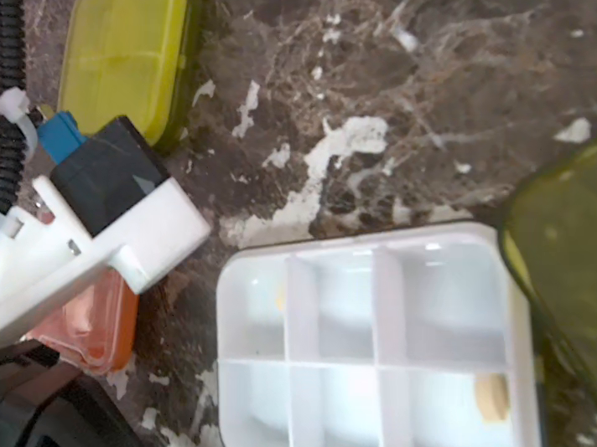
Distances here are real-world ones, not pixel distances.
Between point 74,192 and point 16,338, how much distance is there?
4.9 centimetres

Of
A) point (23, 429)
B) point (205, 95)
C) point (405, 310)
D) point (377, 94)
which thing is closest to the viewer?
point (23, 429)

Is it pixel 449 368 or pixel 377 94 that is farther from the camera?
pixel 377 94

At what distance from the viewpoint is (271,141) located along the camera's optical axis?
205 mm

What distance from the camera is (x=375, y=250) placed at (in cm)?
15.7

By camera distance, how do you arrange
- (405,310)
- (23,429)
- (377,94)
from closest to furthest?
(23,429)
(405,310)
(377,94)

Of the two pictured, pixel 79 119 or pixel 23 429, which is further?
pixel 79 119

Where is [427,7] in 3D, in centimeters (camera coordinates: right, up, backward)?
(3.6, 6.0, -18.0)

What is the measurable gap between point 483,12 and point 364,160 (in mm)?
49

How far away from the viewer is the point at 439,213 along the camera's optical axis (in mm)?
171

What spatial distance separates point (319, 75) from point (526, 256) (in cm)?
8.5

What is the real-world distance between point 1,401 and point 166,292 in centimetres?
9.4

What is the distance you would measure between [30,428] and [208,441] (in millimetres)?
82

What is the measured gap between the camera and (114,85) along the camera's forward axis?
22.4 centimetres

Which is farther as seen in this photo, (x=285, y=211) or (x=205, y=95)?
(x=205, y=95)

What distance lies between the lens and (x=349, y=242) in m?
0.164

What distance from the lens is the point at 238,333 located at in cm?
18.5

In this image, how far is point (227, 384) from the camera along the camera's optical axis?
0.590 ft

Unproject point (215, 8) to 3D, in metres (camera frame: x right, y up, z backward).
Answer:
(-0.035, 0.081, -0.227)

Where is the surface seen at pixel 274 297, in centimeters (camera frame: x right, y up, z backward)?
(-0.9, -2.3, -18.4)

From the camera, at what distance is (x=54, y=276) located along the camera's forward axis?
0.155 m

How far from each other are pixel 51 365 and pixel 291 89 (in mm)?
130

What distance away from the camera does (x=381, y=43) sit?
0.611ft
